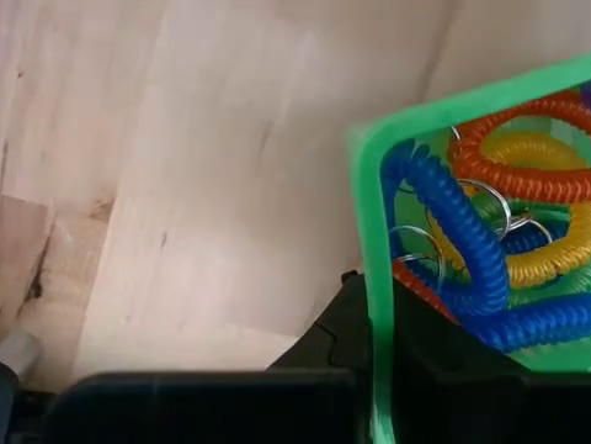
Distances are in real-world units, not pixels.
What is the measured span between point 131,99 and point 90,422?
0.110 metres

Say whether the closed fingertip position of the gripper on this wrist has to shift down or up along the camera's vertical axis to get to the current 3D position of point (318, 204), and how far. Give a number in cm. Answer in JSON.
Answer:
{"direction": "up", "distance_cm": 2.6}

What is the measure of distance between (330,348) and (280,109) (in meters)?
0.089

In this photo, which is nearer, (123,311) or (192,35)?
(192,35)

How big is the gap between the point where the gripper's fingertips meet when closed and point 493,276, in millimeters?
38

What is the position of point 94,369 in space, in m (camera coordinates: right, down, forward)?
(-0.074, 0.055, 0.156)

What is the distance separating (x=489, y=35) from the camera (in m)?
0.133

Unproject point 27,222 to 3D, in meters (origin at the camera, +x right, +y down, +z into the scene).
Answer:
(-0.086, 0.000, 0.138)

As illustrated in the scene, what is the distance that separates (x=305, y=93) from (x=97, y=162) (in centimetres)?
7.0

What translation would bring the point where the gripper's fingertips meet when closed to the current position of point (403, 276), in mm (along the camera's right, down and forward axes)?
(13, -2, 19)

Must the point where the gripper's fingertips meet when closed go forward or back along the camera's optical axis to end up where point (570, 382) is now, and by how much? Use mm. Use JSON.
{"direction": "back", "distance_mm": 75}

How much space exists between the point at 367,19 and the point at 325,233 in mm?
74

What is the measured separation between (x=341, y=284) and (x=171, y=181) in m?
0.072

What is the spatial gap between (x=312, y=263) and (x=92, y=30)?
10.0 cm

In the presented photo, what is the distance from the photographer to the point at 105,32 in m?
0.122

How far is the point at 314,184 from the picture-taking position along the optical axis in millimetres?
142

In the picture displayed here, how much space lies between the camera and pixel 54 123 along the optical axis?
0.420ft

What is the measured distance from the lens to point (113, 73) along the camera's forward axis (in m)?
0.125

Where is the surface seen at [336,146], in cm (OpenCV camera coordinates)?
(1.5, -2.6, 13.8)

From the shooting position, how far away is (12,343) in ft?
0.478

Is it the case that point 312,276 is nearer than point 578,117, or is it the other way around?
point 578,117

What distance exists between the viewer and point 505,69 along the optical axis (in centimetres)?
13.6

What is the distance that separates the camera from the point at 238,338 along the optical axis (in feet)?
0.515

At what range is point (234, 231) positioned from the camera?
14.4 centimetres

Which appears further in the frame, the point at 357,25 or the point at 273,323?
the point at 273,323
